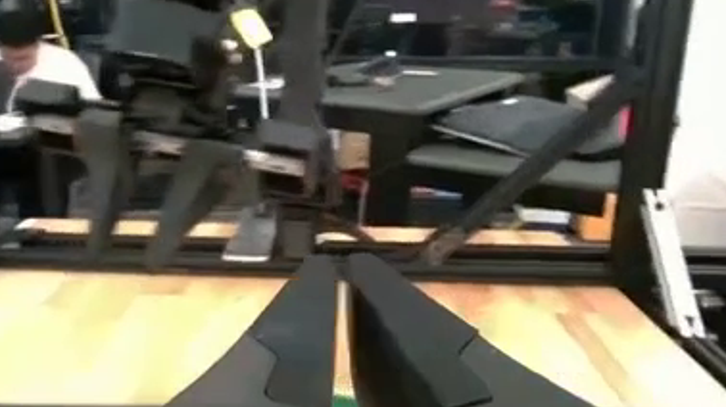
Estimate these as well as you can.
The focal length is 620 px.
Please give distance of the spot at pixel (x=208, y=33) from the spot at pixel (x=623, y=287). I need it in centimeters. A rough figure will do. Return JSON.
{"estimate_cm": 57}
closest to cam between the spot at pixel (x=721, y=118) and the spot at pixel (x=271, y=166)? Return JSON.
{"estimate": "spot at pixel (x=271, y=166)"}
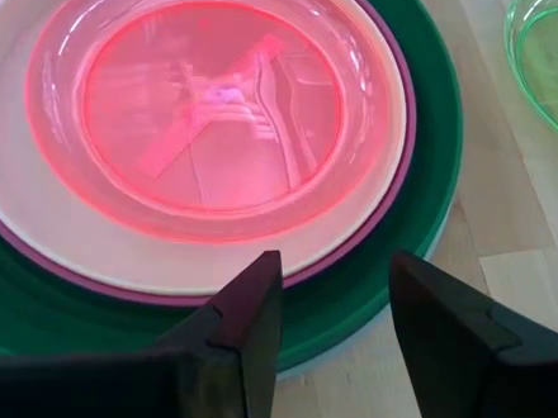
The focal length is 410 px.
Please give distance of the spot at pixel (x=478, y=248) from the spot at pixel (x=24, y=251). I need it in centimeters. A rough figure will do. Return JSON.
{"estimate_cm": 20}
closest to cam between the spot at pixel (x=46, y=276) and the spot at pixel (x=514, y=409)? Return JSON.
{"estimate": "spot at pixel (x=514, y=409)"}
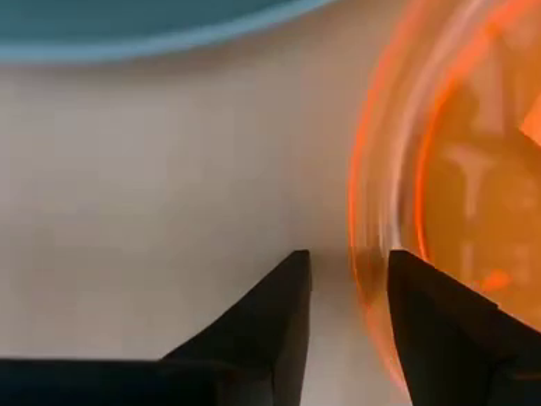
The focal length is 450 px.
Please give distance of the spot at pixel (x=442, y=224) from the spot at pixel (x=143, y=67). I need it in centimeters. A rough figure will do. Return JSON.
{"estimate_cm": 8}
